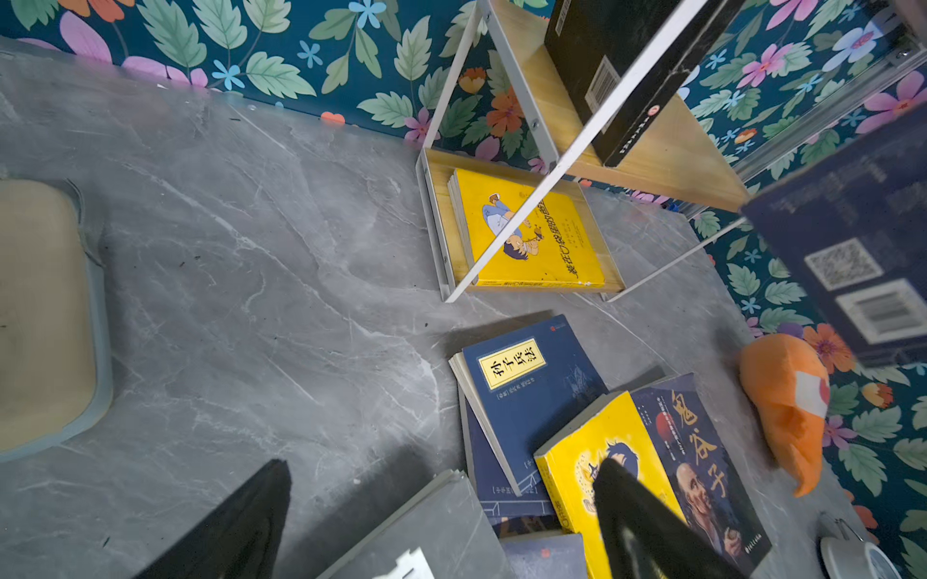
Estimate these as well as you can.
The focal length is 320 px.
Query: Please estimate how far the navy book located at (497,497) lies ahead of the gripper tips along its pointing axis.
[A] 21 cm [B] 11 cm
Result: B
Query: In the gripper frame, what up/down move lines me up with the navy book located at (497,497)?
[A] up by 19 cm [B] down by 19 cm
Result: B
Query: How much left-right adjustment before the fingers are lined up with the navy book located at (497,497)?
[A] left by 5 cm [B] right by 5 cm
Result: B
